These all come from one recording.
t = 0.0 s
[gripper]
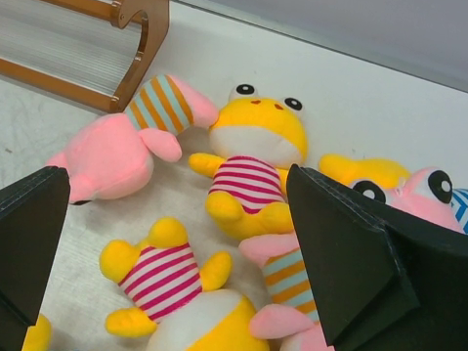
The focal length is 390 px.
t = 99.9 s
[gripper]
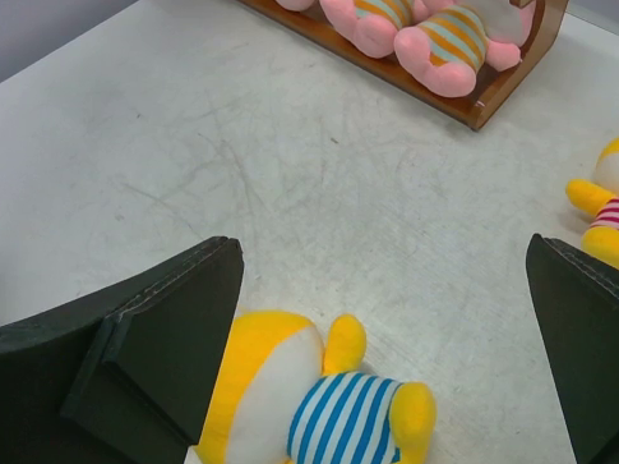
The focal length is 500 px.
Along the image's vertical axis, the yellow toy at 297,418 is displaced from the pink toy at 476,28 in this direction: down.
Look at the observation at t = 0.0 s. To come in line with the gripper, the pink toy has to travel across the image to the right.
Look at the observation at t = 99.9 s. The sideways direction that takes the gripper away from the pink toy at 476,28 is left.
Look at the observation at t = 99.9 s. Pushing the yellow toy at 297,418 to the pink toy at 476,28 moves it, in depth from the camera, farther
